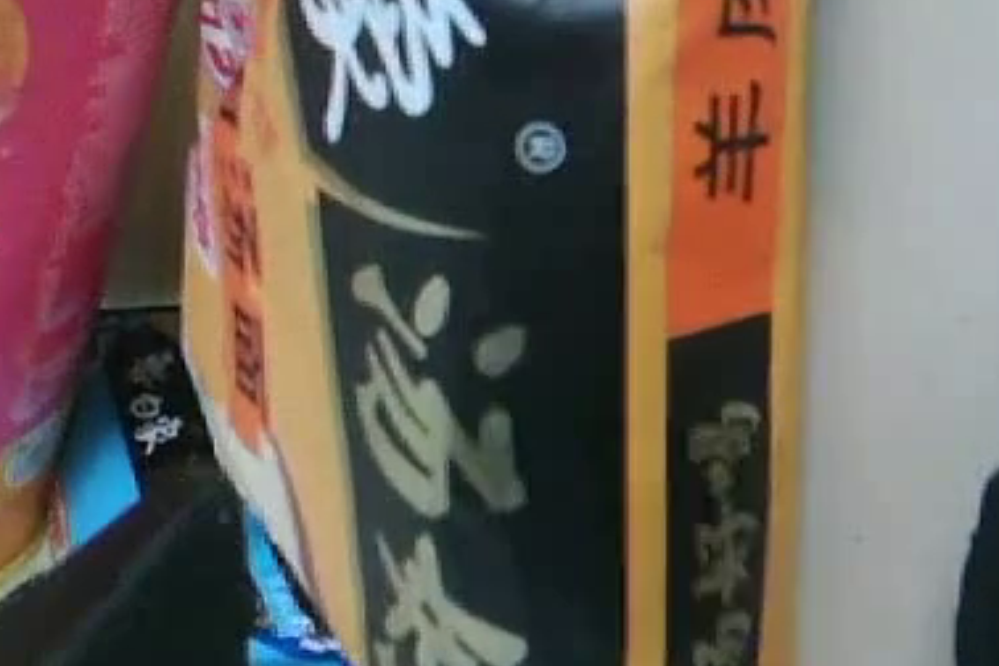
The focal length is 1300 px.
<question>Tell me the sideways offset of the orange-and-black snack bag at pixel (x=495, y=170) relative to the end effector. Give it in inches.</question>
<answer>Left 0.4 inches.</answer>
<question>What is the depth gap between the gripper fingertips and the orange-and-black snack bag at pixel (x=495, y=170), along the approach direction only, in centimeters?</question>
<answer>1.4 centimeters.</answer>
